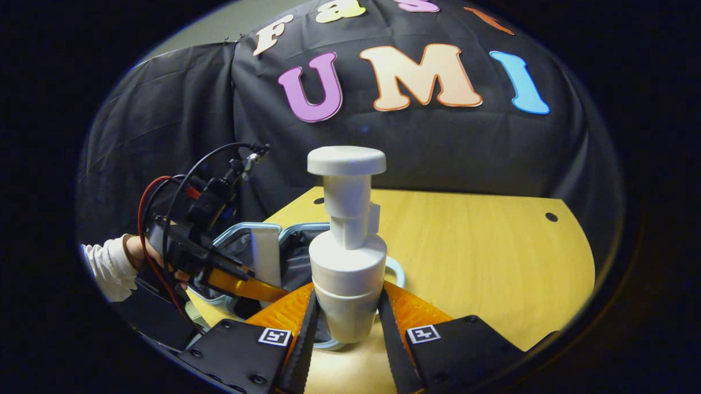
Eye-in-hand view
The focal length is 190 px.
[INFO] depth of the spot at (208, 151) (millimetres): 748
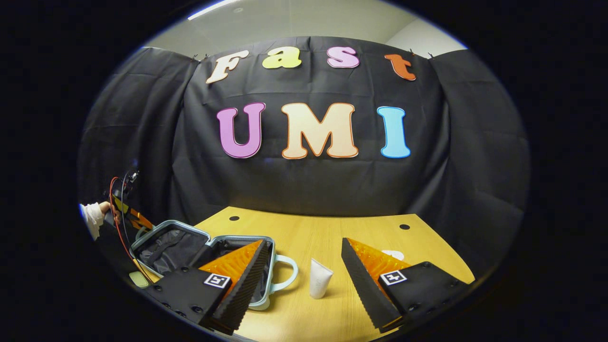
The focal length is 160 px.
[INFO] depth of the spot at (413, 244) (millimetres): 456
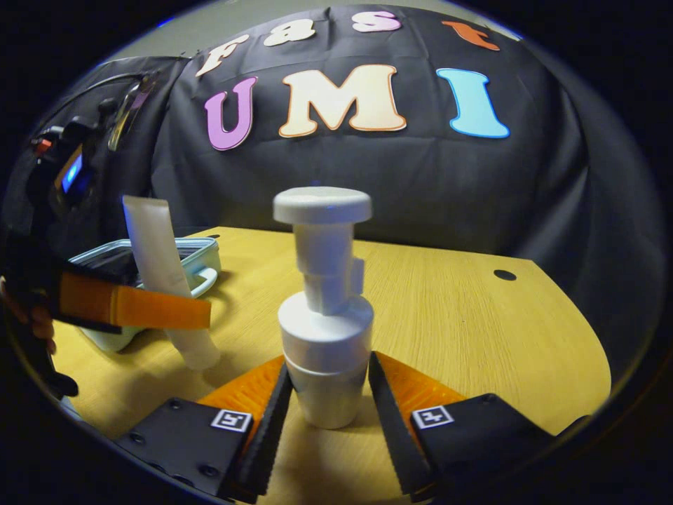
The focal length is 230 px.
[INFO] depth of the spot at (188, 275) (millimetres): 311
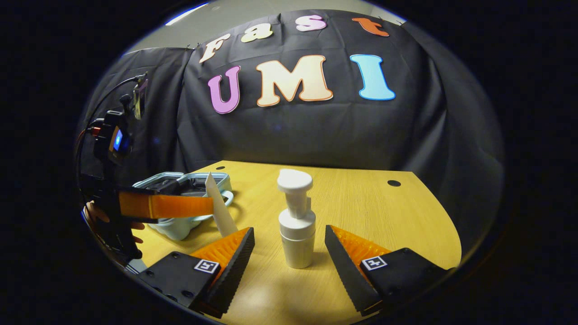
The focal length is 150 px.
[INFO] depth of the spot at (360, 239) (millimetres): 106
